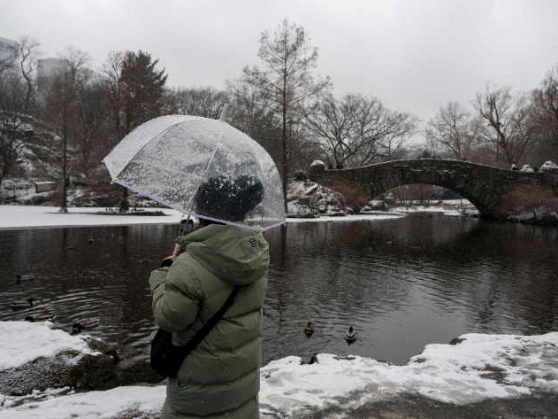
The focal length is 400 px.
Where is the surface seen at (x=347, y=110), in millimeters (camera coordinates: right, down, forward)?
(8158, -11881, 47666)

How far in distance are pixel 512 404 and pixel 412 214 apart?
38904mm

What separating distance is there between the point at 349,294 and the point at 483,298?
2.92m

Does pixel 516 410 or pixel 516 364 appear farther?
pixel 516 364

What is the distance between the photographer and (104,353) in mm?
4670

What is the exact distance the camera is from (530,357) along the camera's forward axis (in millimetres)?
5063

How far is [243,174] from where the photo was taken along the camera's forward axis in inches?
94.5

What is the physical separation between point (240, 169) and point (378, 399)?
107 inches

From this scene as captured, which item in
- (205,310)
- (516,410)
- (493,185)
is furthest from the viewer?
(493,185)

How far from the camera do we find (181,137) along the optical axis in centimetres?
259

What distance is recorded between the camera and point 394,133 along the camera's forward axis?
49808 mm

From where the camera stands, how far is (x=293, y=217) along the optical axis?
29.0 metres

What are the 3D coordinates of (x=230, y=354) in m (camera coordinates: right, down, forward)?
(-0.25, 0.74, 2.01)

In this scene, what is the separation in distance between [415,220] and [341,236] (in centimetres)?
1630

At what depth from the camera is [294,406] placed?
3.56m

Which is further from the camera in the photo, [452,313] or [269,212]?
[452,313]

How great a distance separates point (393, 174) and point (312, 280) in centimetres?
2663

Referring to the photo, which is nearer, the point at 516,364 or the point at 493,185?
the point at 516,364

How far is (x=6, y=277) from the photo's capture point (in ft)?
28.4

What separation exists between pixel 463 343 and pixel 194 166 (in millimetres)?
5101

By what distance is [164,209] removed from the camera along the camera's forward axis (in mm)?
32698

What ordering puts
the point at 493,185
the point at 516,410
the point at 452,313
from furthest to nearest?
the point at 493,185 > the point at 452,313 > the point at 516,410

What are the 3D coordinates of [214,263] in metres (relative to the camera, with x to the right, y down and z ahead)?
(-0.31, 0.26, 1.90)
